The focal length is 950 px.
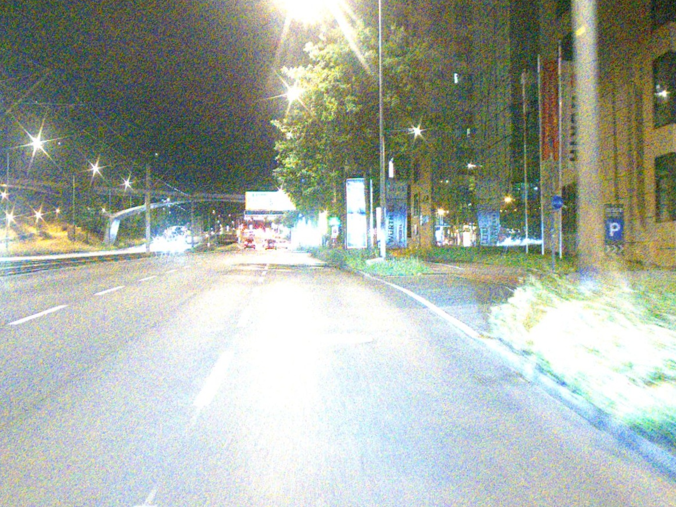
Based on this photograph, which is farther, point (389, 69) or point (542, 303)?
point (389, 69)

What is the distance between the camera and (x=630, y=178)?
3734 cm

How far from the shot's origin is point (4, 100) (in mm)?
35774

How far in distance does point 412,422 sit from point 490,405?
944 mm

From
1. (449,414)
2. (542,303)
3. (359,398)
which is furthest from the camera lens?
(542,303)

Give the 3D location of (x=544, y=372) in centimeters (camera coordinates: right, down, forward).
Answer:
(200, 110, 922)

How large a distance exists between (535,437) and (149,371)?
4319mm

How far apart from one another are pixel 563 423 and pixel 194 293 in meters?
13.9

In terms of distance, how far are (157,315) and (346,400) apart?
305 inches

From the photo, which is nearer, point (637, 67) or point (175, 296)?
point (175, 296)

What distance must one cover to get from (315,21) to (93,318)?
1105 inches

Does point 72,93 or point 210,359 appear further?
point 72,93

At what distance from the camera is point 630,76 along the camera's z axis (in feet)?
122

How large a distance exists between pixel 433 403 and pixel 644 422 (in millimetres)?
1983

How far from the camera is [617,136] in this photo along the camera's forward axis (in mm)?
38709

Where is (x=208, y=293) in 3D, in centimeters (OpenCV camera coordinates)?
(-283, 83, 2070)

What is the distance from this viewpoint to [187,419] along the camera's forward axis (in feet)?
23.9

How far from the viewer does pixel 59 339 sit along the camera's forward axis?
11.9 meters

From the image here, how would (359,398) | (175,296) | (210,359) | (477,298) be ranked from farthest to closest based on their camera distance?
1. (175,296)
2. (477,298)
3. (210,359)
4. (359,398)

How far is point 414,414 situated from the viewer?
7609mm

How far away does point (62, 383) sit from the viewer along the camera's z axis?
28.7 ft

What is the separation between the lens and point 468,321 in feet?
46.8

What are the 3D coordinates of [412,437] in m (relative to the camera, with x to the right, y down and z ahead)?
(0.54, 1.27, 6.88)
